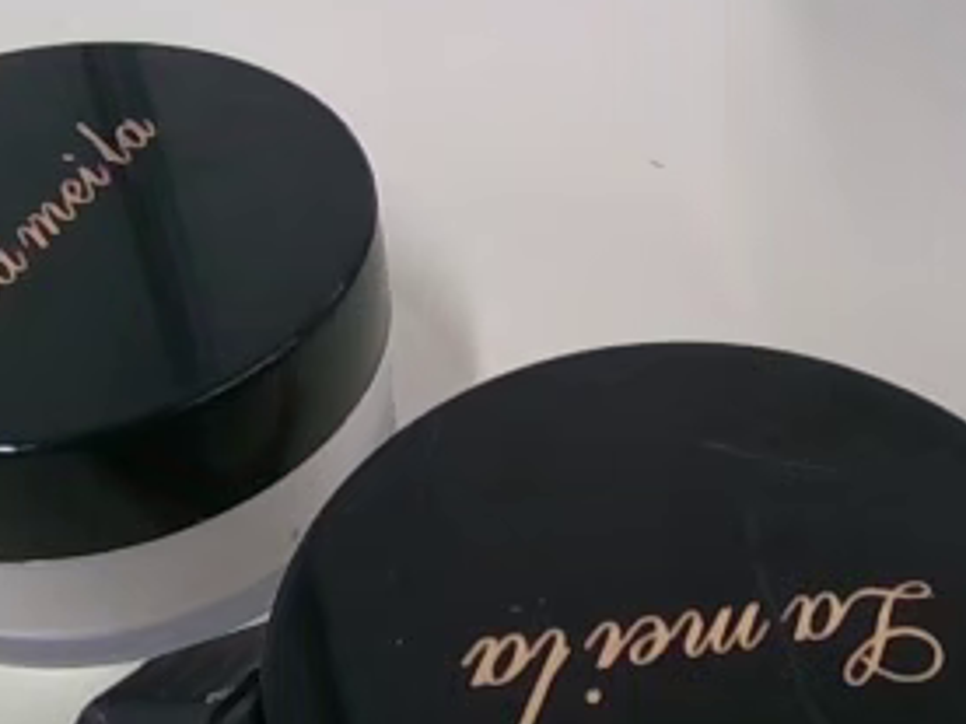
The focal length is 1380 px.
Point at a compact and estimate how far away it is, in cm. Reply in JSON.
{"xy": [47, 313], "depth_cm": 10.0}
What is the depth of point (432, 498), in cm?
8.6
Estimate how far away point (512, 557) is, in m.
0.08
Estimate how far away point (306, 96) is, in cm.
11.7
